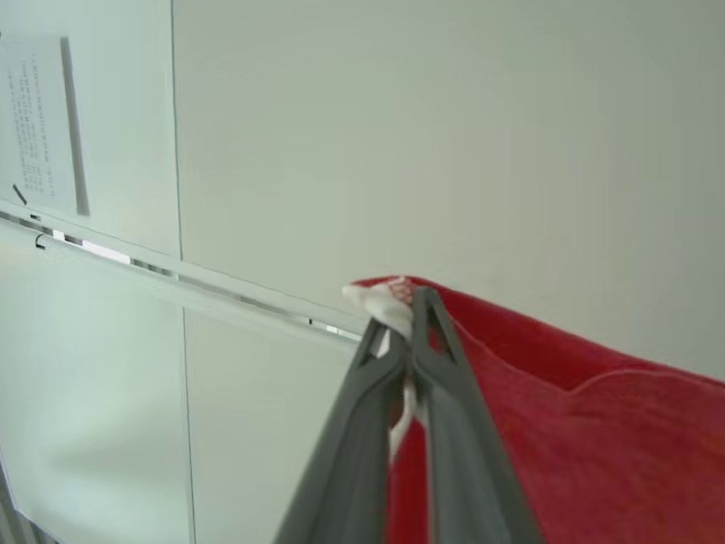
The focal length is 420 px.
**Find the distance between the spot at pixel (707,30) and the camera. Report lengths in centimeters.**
35.6

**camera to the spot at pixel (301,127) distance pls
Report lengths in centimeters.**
52.4

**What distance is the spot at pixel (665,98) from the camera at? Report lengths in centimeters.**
38.3

